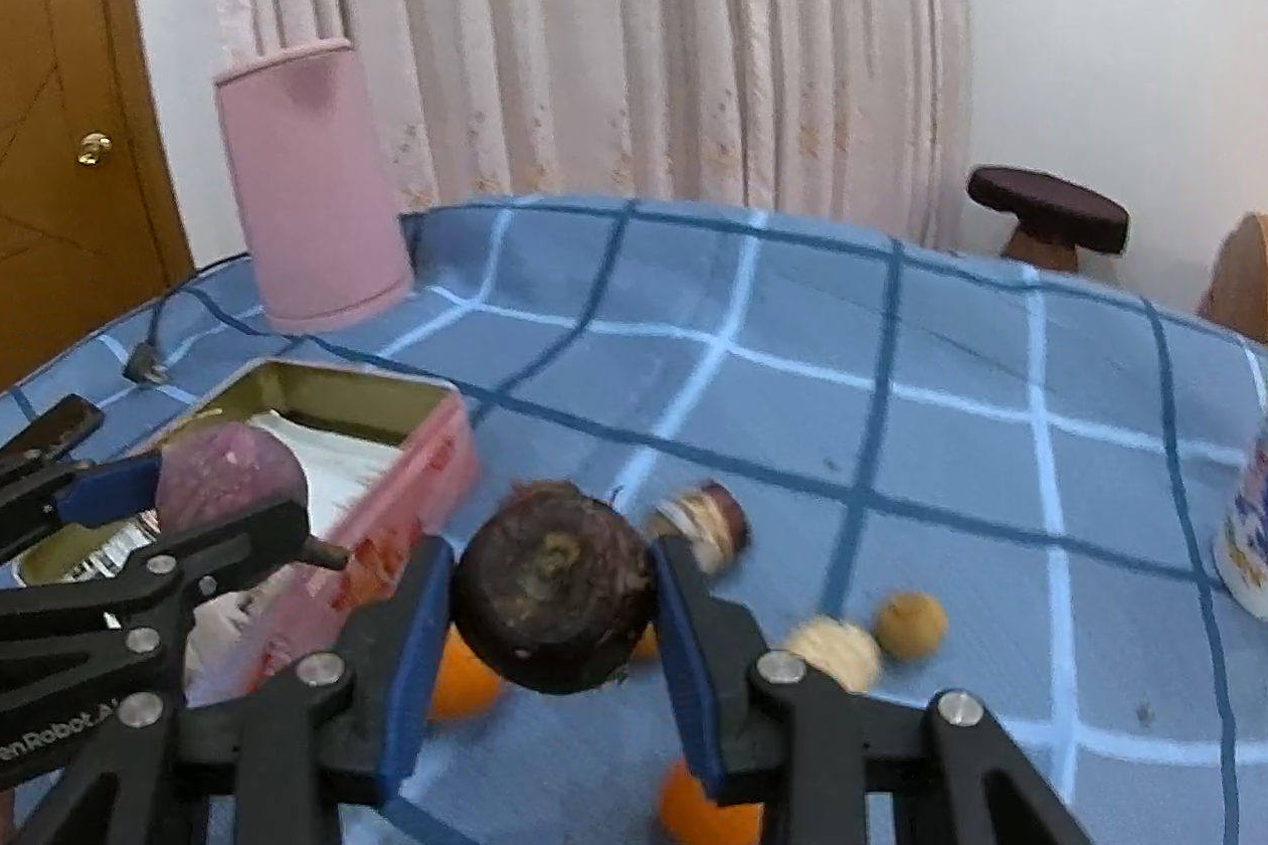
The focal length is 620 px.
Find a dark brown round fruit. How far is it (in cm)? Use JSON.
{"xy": [555, 596], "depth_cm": 10.5}
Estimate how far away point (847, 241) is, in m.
0.38
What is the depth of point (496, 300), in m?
0.48
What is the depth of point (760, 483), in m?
0.27
